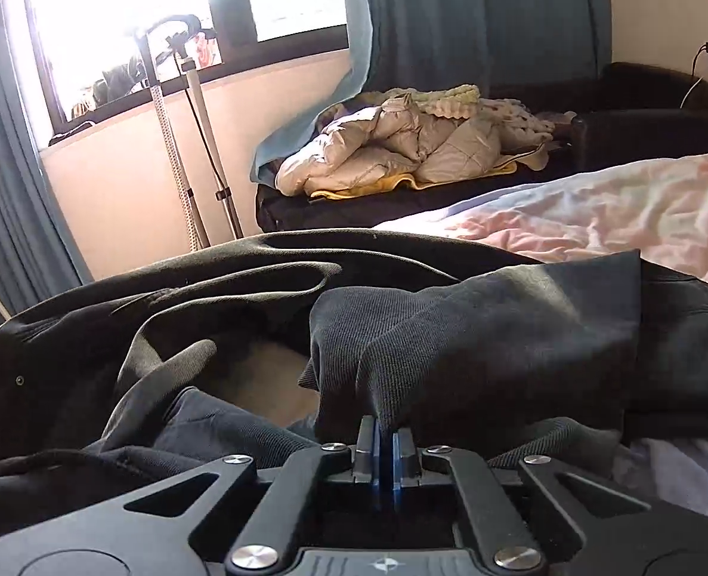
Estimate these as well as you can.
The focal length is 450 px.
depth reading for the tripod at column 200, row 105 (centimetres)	114
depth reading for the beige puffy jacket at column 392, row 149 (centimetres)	119
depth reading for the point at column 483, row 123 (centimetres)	117
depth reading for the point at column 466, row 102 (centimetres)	117
